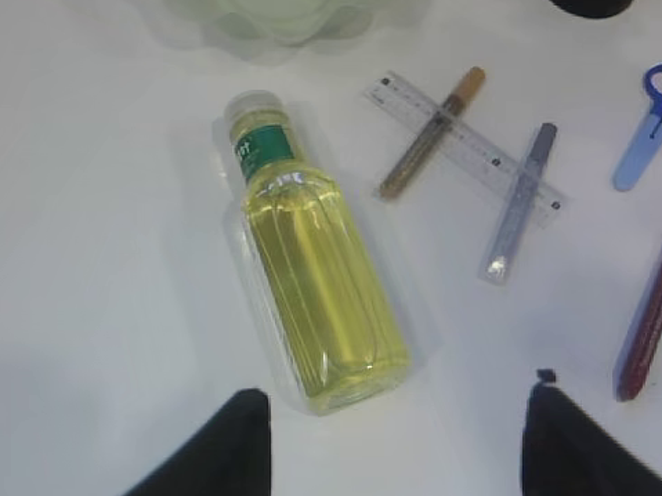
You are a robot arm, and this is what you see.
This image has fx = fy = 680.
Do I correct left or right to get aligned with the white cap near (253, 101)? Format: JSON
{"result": "left"}

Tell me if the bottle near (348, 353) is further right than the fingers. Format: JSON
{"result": false}

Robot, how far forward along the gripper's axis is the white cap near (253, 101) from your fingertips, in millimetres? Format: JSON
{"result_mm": 335}

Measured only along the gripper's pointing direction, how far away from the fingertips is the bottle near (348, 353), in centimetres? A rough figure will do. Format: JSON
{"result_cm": 21}

